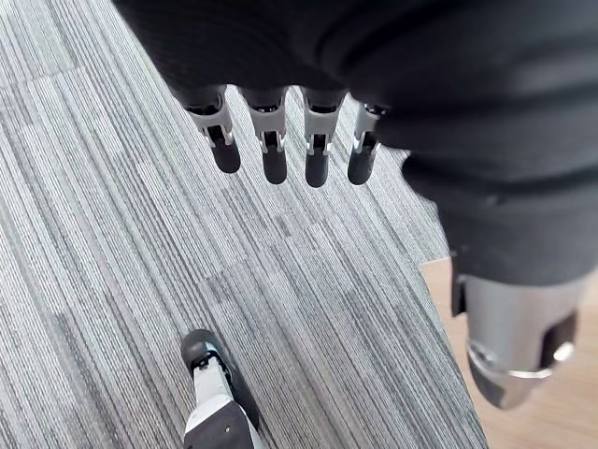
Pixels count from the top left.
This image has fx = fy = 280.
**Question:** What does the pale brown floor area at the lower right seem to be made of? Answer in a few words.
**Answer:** Wood or wood-look flooring

**Question:** Tell me how far it is between the spot at pixel (x=64, y=390) and the grey carpet at (x=140, y=281). Report lengths in cm. Format: JSON
**Answer:** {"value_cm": 18.3}

**Question:** In the actual world, the spot at pixel (x=377, y=423) is how far from the spot at pixel (x=287, y=353)? Report lengths in cm. Format: JSON
**Answer:** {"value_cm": 21.1}

**Question:** Looking at this photo, what's the depth of the spot at pixel (x=124, y=133)? Report lengths in cm. Format: JSON
**Answer:** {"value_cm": 53.4}

**Question:** Let me know the depth of the spot at pixel (x=377, y=423). Report lengths in cm. Format: JSON
**Answer:** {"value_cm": 52.1}

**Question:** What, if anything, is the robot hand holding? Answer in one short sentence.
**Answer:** The robot hand isn't holding anything.

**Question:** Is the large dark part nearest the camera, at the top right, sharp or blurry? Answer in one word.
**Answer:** Blurry

